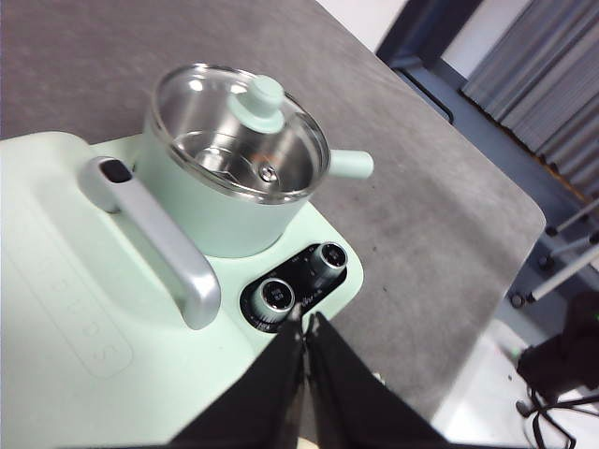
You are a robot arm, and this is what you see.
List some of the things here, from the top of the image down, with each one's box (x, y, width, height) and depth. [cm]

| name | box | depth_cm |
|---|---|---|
| light green cooking pot | [135, 64, 238, 193] | 31.4 |
| light green electric griddle | [0, 132, 363, 317] | 25.6 |

